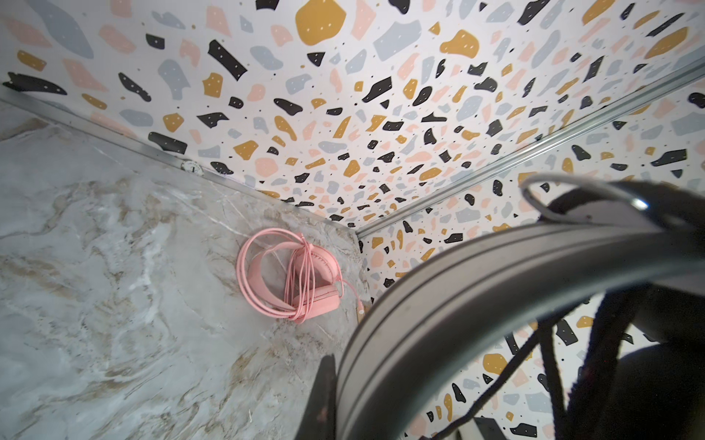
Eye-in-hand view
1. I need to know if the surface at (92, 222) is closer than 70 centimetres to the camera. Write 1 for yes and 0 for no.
1
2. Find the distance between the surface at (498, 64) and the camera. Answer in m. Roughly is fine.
0.45 metres
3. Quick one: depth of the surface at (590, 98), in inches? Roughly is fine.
24 inches
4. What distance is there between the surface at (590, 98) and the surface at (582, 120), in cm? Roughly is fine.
8 centimetres
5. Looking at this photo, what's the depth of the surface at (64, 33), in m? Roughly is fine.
0.28 metres
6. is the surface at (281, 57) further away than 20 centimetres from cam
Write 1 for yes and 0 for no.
1
